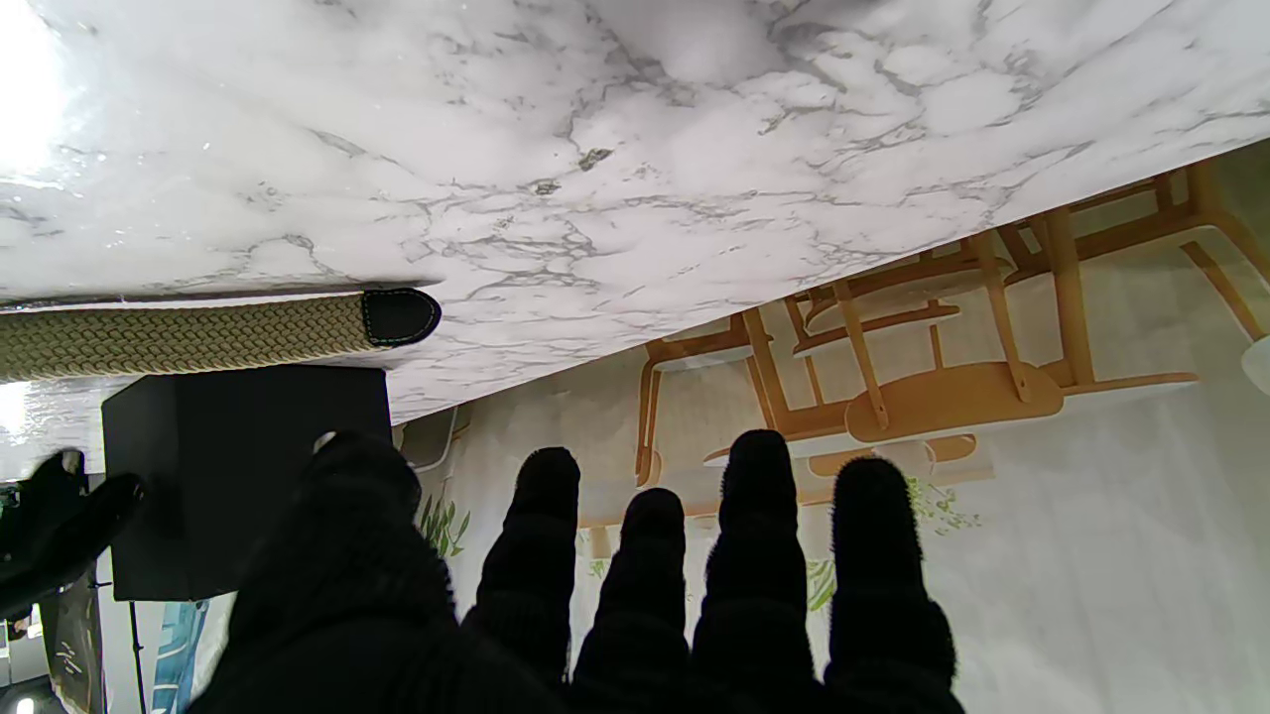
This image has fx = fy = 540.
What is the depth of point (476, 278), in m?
0.287
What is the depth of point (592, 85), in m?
0.155
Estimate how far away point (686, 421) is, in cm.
63.4
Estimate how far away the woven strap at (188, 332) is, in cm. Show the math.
True size: about 2.9 cm
Edges: (187, 308), (190, 372)
Size in the image = sqrt((190 - 187)^2 + (372 - 308)^2) = 64 px
Depth = focal length * true size / size in the image = 540 * 2.9 / 64 = 24.5 cm
